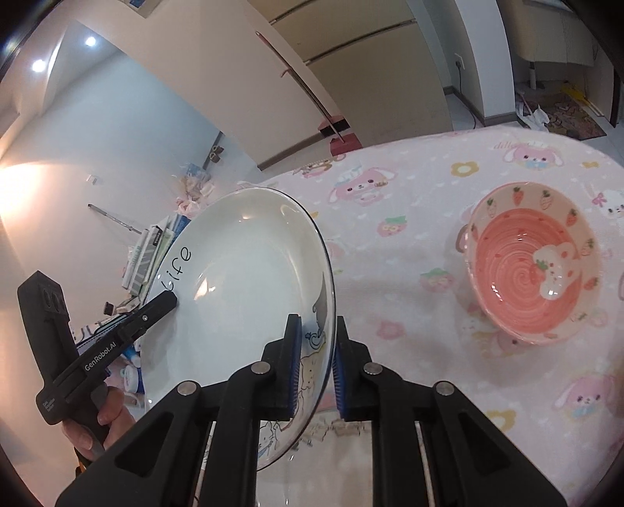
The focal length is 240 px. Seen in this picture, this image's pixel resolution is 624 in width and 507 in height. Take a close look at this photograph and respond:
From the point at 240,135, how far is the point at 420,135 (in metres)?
1.295

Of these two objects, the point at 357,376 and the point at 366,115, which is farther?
the point at 366,115

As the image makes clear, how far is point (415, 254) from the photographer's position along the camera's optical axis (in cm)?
22.3

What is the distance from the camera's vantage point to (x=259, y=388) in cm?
7.0

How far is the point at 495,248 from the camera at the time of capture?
16.3 cm

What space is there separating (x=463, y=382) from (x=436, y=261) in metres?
0.116

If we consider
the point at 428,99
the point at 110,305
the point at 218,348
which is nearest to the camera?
the point at 218,348

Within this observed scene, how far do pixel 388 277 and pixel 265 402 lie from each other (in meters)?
0.189

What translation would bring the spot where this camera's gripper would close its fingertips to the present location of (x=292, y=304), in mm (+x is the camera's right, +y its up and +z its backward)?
(-12, 9, -17)

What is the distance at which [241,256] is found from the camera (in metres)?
0.185

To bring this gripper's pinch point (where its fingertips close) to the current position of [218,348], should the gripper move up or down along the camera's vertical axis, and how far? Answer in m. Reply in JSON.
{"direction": "down", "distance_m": 0.033}

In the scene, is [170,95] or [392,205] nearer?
[392,205]

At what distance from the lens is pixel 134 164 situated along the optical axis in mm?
1996

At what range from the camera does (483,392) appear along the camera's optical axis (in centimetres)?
13.6

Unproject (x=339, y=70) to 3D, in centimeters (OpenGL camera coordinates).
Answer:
(12.2, 81.3, -78.0)

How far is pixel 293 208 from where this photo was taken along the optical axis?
0.478ft

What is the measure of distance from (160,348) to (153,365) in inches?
0.75

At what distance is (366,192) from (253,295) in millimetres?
199

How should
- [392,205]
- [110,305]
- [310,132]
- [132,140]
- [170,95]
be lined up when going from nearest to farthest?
[392,205]
[110,305]
[310,132]
[132,140]
[170,95]

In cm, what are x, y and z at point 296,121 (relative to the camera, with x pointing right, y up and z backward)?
(-10.1, 95.5, -144.9)

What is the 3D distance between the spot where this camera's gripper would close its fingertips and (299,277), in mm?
33

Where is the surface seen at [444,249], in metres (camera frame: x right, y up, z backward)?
(0.129, 0.010, -0.207)

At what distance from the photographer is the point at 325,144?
158.6 cm

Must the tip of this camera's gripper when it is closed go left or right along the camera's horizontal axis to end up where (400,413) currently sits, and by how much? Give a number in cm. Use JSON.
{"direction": "right", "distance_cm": 2.4}

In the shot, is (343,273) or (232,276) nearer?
(232,276)

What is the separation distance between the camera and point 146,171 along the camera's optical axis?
7.002 ft

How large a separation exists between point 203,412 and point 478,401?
199mm
